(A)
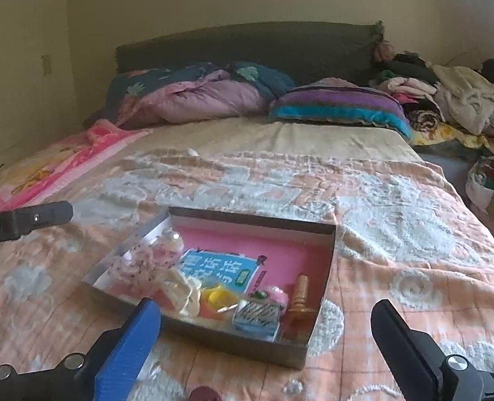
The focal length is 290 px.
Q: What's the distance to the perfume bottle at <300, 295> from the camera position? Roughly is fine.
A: About 12 inches.
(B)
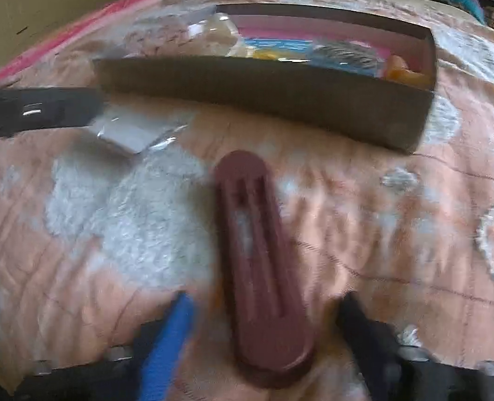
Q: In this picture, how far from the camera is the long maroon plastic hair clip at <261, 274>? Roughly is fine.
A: Looks like 4 inches.
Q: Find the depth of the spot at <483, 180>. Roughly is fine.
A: Depth: 5 inches.
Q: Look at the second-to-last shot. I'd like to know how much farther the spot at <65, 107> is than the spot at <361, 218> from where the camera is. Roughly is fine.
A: The spot at <65, 107> sits 75 inches further back.
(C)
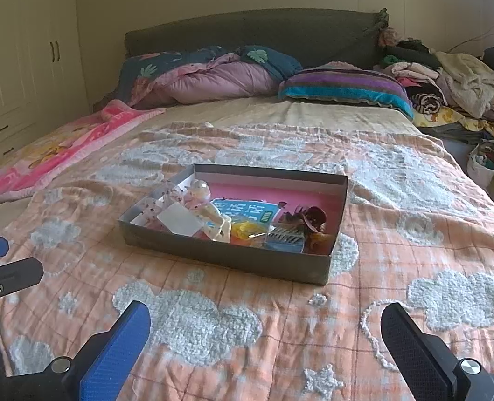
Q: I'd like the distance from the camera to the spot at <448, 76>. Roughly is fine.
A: About 52 inches from the camera.
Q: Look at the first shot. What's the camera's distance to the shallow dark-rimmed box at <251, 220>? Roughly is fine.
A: Estimated at 18 inches.
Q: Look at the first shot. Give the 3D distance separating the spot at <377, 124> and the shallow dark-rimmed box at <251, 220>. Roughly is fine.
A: Approximately 37 inches.
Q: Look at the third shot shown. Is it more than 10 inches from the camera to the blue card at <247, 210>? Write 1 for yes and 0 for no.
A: 1
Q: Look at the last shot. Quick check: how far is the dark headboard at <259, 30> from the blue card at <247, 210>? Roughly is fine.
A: I get 78 inches.
